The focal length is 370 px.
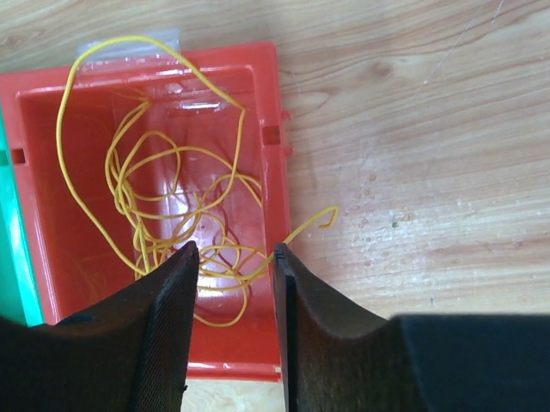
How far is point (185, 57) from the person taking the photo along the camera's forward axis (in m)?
0.139

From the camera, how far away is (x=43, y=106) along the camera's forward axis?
157 mm

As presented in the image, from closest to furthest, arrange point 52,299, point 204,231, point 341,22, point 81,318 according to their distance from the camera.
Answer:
1. point 81,318
2. point 52,299
3. point 341,22
4. point 204,231

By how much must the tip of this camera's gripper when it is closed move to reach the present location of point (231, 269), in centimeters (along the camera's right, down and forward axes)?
(-1.2, 2.1, 8.6)

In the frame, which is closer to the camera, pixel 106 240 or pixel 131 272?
pixel 106 240

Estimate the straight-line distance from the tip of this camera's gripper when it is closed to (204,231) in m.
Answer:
0.088

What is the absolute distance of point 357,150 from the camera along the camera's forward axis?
21.7cm

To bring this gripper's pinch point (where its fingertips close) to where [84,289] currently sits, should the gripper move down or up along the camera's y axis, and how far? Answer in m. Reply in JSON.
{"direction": "down", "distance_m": 0.025}

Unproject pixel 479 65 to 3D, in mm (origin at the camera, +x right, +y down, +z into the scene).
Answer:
(109, -75, 202)

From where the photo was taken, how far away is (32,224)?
0.160 metres

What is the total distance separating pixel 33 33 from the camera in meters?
0.220

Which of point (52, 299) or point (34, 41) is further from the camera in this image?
point (34, 41)

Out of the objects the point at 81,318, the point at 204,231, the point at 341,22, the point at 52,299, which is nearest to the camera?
the point at 81,318

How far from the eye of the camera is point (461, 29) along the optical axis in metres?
0.199

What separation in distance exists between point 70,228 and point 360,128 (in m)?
0.165

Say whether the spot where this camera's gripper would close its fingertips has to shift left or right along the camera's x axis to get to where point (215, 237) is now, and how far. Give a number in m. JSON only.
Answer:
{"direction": "left", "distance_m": 0.023}

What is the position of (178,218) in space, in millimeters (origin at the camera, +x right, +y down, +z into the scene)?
(-62, 8, 232)

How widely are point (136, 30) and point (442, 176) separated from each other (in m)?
0.199

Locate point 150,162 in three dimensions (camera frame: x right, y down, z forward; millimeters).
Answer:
(-78, -27, 226)

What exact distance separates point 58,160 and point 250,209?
10.7 centimetres

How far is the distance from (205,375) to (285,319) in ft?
0.417

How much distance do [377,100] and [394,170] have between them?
4.1cm

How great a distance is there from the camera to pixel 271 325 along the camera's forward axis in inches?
9.17

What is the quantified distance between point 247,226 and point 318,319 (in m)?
0.157

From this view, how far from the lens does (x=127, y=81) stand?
0.144 meters

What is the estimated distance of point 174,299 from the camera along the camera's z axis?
100 millimetres

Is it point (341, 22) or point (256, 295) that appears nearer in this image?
point (341, 22)
